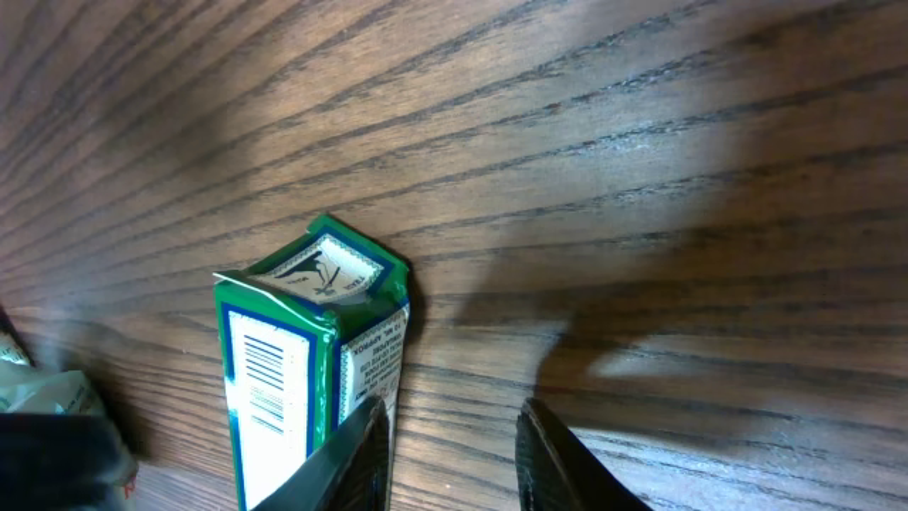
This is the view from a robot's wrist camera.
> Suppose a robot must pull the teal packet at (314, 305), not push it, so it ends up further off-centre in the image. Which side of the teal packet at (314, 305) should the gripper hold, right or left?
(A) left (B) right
(A)
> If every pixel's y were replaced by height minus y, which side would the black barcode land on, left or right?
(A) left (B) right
(A)
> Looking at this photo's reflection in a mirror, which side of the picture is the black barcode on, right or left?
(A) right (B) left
(A)
